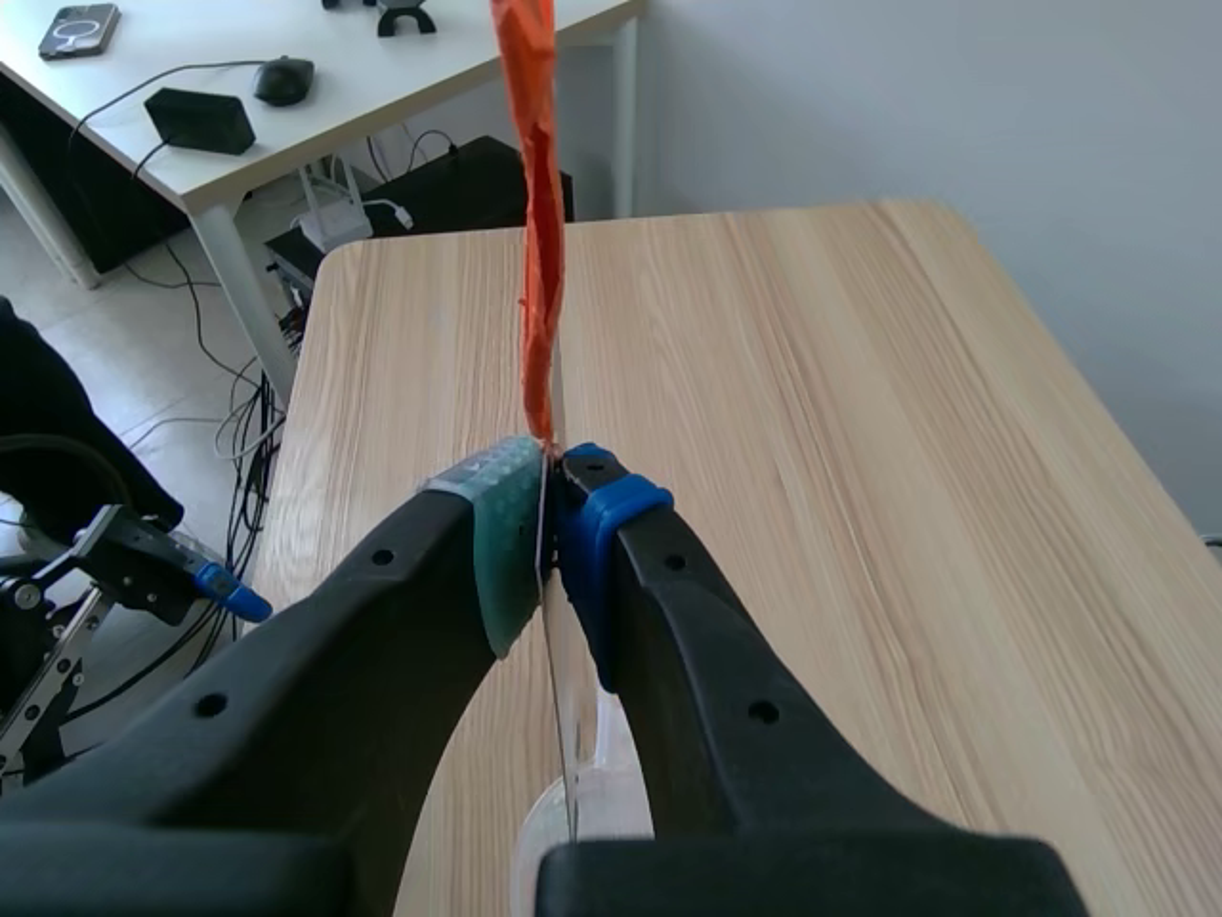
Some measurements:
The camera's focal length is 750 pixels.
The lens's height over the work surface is 40.6 centimeters.
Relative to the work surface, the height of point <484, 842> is 0.0 centimeters.
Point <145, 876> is 35.6 centimeters above the work surface.
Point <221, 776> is 34.7 centimeters above the work surface.
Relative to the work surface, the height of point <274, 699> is 34.3 centimeters.
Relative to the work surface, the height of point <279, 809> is 33.8 centimeters.
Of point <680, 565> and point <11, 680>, point <680, 565> is higher.
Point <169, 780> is 34.8 centimeters above the work surface.
